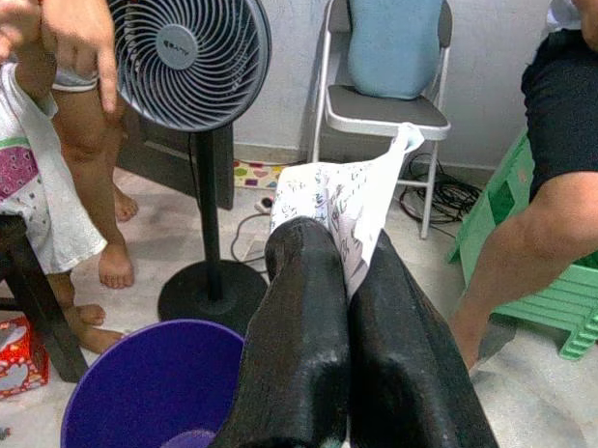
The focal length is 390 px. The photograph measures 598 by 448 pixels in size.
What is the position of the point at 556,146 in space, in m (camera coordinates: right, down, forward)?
(0.416, -0.126, 0.632)

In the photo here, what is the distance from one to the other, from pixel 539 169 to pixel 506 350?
21.83 inches

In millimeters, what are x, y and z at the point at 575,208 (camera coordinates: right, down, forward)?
(399, -23, 567)

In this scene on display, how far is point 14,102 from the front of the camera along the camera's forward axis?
577mm

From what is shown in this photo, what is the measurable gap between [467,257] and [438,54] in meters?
0.650

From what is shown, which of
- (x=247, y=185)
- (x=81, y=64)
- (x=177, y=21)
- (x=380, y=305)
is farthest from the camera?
(x=247, y=185)

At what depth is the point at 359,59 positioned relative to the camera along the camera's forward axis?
123.7 cm

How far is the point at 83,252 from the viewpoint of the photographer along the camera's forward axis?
2.280 ft

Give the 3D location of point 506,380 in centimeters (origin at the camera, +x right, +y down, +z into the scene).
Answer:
(49.2, 37.2, 93.7)

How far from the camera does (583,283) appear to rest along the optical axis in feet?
2.744

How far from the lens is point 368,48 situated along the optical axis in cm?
121.9

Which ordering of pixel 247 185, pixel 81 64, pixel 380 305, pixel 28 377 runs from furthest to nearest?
1. pixel 247 185
2. pixel 28 377
3. pixel 81 64
4. pixel 380 305

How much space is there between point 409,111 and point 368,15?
0.319 m

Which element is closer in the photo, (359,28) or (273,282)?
(273,282)

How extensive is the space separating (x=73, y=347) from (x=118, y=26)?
2.083 ft

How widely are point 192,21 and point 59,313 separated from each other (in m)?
0.588

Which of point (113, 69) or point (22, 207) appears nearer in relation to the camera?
point (113, 69)

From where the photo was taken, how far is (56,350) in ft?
2.603

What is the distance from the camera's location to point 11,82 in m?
0.565

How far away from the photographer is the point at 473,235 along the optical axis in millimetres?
1084

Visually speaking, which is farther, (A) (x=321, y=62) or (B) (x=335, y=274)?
(A) (x=321, y=62)

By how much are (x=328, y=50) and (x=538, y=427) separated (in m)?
1.160

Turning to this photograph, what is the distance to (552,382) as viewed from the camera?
0.949 m
